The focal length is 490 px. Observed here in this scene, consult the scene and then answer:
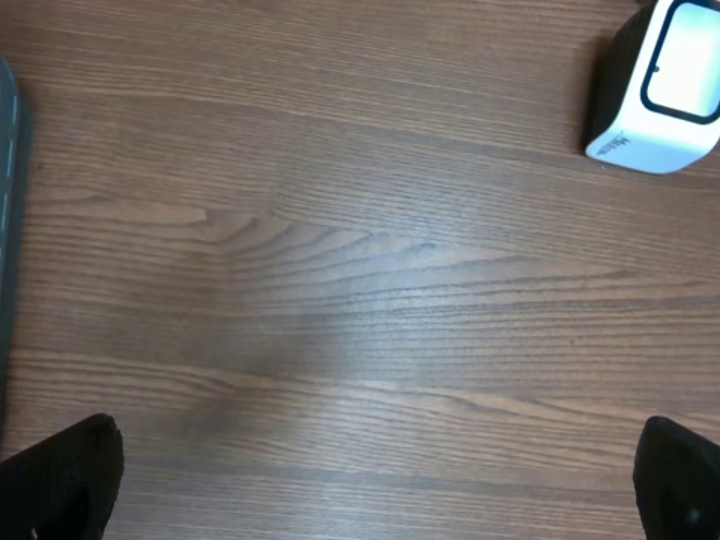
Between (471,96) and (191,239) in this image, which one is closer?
(191,239)

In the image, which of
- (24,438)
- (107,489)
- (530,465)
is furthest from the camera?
(530,465)

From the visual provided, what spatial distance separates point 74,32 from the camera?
1.273 ft

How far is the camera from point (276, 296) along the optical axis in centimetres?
39.2

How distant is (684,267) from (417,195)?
256 mm

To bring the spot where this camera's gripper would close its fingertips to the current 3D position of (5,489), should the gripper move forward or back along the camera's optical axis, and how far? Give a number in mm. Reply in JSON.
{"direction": "back", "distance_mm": 29}

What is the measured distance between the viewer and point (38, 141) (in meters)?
0.380

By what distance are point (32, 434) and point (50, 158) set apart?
210 mm

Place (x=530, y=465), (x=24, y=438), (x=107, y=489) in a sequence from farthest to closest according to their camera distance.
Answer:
(x=530, y=465), (x=24, y=438), (x=107, y=489)

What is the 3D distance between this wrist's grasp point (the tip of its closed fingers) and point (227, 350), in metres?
0.310

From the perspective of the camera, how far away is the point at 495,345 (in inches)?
16.10

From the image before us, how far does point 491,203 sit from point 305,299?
17.8 cm

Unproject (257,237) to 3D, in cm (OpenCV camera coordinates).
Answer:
(-8.2, -2.6, 39.3)

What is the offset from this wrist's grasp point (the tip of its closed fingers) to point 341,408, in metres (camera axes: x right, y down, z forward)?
(-0.016, 0.077, 0.296)

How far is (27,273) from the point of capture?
0.373 meters

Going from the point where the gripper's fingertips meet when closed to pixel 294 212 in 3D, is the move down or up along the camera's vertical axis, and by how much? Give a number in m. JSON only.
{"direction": "up", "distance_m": 0.081}

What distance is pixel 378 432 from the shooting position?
1.291 feet

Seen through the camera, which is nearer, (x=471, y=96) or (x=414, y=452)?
(x=414, y=452)

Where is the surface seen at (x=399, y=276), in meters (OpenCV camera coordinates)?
(0.033, 0.006, 0.404)

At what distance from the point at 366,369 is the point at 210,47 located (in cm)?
29.2

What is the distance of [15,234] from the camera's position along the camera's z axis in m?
0.365

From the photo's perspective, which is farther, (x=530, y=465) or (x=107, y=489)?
(x=530, y=465)

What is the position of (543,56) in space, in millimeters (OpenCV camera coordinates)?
(165, -192, 431)

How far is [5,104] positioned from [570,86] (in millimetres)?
443

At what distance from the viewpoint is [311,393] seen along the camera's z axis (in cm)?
39.0

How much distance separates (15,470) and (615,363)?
448 mm

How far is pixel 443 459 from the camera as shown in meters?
0.398
